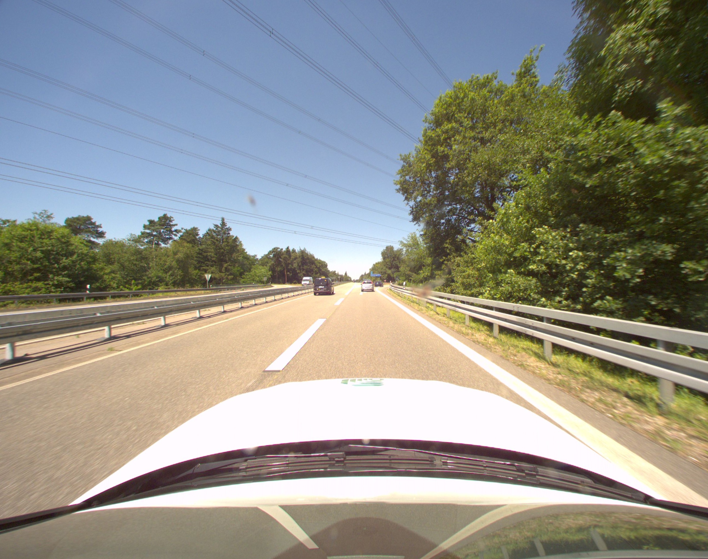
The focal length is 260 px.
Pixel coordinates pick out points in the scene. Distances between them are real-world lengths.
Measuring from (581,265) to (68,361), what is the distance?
421 inches

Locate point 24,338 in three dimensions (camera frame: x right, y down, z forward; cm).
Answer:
(-652, 116, 517)

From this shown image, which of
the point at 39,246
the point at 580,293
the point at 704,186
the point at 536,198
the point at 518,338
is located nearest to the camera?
the point at 704,186

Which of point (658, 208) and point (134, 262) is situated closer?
point (658, 208)

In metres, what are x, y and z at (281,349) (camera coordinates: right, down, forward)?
(-1.74, 1.59, 5.96)

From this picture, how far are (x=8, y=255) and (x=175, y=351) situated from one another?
4482 centimetres

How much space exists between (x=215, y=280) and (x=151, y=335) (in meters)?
65.6

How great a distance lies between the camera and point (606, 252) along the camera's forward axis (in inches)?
225

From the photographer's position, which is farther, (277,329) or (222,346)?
(277,329)

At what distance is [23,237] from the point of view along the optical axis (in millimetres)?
32746

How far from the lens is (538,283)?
23.5 ft

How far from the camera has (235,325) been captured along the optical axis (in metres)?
9.26

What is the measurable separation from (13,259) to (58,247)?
4245 mm

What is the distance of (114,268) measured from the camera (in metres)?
46.4

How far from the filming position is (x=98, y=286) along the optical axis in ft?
122

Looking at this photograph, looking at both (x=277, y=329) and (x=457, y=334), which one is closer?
(x=457, y=334)

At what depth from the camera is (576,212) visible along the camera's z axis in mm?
7490

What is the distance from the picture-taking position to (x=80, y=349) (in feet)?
20.3

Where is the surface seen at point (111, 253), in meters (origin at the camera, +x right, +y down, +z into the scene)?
(-42.93, -4.23, 45.85)

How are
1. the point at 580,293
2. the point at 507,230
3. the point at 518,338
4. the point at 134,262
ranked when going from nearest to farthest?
the point at 580,293 → the point at 518,338 → the point at 507,230 → the point at 134,262

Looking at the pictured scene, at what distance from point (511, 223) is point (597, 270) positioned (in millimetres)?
3707

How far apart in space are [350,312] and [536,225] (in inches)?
308

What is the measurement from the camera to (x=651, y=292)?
551cm
